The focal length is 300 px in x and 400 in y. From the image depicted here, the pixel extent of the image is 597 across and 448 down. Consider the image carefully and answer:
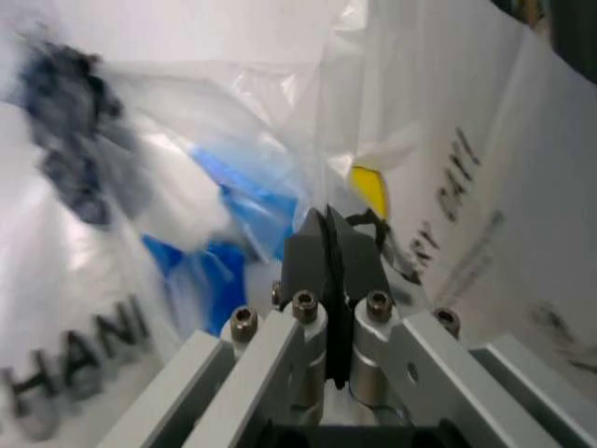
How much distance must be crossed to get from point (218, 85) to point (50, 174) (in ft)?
0.54

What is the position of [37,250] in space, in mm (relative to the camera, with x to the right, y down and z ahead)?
(-196, 13, 226)

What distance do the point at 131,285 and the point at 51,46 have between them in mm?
163

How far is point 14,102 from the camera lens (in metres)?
0.24

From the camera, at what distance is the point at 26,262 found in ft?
0.73

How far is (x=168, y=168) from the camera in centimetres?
26.7

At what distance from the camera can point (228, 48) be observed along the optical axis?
0.34 m

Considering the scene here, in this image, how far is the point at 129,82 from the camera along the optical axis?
11.16 inches

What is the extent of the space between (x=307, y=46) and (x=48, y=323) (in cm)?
34.6

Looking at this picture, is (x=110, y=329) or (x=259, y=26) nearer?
(x=110, y=329)

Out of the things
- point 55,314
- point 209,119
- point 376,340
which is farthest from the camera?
point 209,119

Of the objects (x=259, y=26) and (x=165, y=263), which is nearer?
(x=165, y=263)

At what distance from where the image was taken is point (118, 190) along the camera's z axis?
0.25m

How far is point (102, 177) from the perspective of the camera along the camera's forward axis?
24.2 cm

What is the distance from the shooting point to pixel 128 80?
283 millimetres

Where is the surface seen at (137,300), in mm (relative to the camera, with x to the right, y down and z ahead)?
(-133, 45, 250)

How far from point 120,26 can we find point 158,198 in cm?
13.3
